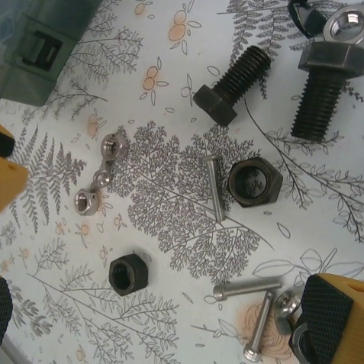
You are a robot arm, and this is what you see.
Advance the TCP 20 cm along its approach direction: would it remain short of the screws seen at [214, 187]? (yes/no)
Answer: no
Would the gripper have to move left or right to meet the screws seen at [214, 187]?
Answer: right
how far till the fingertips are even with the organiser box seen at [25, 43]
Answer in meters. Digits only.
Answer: 0.179
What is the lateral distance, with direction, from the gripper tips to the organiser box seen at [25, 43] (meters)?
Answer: left by 0.099
